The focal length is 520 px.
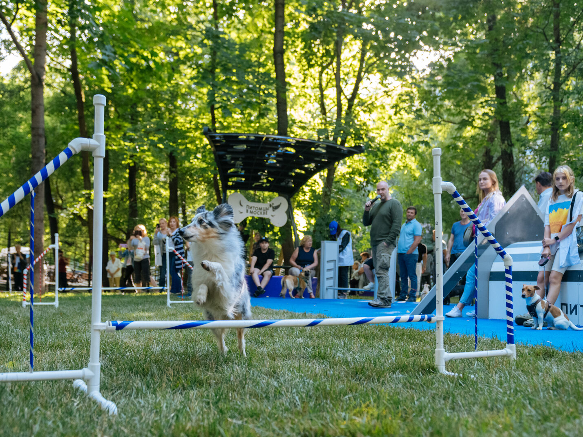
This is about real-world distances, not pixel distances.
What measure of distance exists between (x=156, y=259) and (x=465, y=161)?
13483 millimetres

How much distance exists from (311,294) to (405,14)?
8.83m

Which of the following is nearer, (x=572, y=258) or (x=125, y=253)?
(x=572, y=258)

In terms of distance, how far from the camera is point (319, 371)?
3790 millimetres

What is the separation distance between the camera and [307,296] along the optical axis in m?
14.9

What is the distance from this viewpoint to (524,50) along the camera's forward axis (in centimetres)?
1637

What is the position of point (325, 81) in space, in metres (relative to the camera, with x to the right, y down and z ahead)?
(1.49, -5.91, 22.44)

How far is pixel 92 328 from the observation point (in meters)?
3.22

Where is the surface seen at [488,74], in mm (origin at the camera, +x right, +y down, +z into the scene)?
(6396, -4679, 16749)

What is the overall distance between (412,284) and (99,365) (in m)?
9.90

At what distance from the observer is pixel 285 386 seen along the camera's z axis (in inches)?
129

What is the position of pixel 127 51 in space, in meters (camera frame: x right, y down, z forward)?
(-4.74, -4.81, 15.03)

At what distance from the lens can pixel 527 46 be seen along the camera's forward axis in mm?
16290

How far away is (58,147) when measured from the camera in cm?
2315

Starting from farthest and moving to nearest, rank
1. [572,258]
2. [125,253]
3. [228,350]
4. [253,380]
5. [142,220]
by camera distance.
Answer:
[142,220] > [125,253] > [572,258] > [228,350] > [253,380]

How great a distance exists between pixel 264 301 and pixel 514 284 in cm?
661

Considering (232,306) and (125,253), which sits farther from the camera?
(125,253)

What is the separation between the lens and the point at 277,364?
4.15 metres

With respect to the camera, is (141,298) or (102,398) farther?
(141,298)

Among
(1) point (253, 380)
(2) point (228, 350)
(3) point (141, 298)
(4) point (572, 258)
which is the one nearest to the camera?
(1) point (253, 380)

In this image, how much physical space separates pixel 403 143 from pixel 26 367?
61.6 feet

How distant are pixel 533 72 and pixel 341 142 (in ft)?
22.0

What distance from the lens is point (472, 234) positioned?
8319 millimetres
